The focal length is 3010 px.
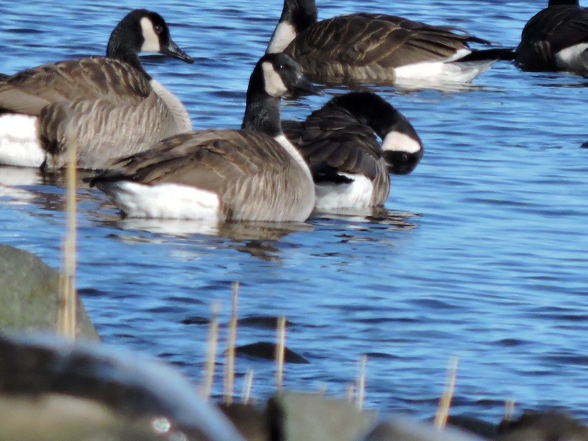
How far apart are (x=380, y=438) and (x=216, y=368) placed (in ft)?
20.0

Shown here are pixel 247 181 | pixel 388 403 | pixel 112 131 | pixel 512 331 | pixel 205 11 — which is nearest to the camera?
pixel 388 403

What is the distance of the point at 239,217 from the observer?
817 inches

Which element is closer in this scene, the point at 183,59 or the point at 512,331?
the point at 512,331

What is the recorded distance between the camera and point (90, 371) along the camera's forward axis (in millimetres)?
7113

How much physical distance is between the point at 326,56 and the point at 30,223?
15697 mm

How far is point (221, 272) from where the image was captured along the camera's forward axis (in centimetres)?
1764

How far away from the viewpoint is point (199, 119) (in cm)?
2747

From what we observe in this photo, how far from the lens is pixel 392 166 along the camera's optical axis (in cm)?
2412

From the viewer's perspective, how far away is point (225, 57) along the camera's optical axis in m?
33.8

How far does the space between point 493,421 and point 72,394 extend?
571cm

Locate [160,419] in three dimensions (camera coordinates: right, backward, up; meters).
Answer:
(-0.32, -7.07, -0.47)

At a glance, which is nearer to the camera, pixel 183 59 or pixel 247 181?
pixel 247 181

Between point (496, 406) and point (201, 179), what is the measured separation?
726 centimetres

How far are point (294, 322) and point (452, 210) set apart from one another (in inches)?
241

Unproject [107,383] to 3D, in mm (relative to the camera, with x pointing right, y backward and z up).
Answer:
(-441, -7090, -384)

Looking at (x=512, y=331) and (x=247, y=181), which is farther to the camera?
(x=247, y=181)

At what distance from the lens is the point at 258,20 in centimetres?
3976

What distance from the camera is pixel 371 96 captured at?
25821 millimetres

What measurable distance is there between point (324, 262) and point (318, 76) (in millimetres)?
16716

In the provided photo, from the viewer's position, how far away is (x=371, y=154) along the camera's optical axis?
22.1 m

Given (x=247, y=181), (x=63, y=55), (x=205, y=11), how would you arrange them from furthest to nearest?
(x=205, y=11), (x=63, y=55), (x=247, y=181)

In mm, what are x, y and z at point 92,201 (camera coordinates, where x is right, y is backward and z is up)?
(-1444, -21540, 137)
